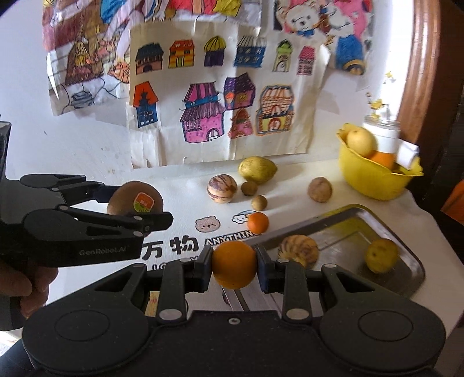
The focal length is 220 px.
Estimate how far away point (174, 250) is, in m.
0.298
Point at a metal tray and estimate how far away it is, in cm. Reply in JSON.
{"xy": [406, 249], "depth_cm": 27.7}
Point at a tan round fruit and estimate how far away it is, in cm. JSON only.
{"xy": [320, 189], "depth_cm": 37.3}
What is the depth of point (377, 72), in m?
0.377
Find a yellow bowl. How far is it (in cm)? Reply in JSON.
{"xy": [374, 180], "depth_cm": 35.2}
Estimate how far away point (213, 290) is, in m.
0.253
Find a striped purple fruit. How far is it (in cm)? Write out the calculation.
Location: (221, 188)
Edges: (211, 198), (232, 177)
Size in the image = sqrt((232 - 211)^2 + (198 - 177)^2) = 30 px
Physical size ≈ 4.9 cm
Distance = focal length * physical size / size in the image = 220 * 4.9 / 30 = 35.9 cm
